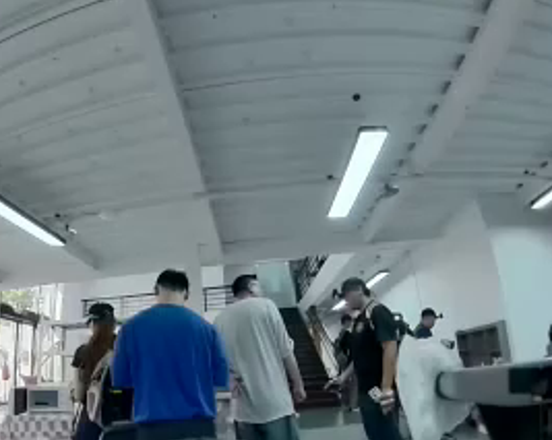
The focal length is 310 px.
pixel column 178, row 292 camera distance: 1.6 m
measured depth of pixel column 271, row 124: 2.6 m
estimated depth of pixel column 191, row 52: 1.8 m
